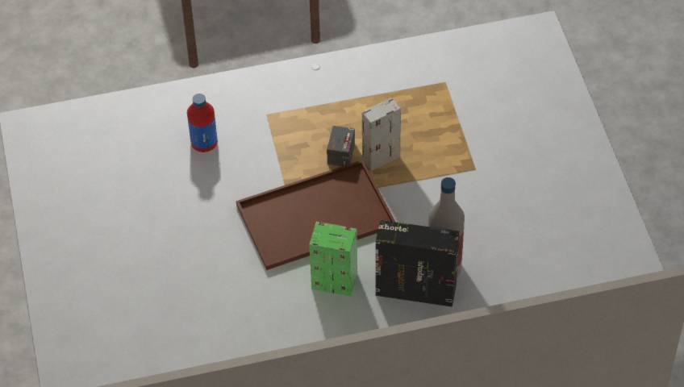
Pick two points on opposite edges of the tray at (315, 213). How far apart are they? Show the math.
True size ≈ 30.9 cm
Opposite edges: (251, 235), (379, 192)
Size in pixels = √((379 - 251)² + (235 - 192)²) = 135 px
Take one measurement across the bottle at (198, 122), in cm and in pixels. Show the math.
True size ≈ 6.0 cm
Opposite edges: (188, 124), (214, 121)
Size in pixels = √((214 - 188)² + (124 - 121)²) = 26 px
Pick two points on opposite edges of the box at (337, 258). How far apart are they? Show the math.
True size ≈ 9.9 cm
Opposite edges: (310, 258), (356, 258)
Size in pixels = 356 - 310 = 46 px
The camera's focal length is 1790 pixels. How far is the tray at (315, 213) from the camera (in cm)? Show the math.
Depth = focal length · true size / size in pixels = 1790 · 30.9 / 135 = 409.7 cm
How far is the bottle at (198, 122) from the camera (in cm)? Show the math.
Depth = focal length · true size / size in pixels = 1790 · 6.0 / 26 = 413.1 cm
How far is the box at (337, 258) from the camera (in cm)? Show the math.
Depth = focal length · true size / size in pixels = 1790 · 9.9 / 46 = 385.2 cm
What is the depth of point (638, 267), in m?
3.919
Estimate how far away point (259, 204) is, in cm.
403.5
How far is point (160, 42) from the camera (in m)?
5.488
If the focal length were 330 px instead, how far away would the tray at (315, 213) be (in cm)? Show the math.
Depth = focal length · true size / size in pixels = 330 · 30.9 / 135 = 75.5 cm
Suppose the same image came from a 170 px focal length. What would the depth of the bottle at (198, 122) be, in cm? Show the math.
Depth = focal length · true size / size in pixels = 170 · 6.0 / 26 = 39.2 cm
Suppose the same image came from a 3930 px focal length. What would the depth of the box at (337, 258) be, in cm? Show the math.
Depth = focal length · true size / size in pixels = 3930 · 9.9 / 46 = 845.8 cm
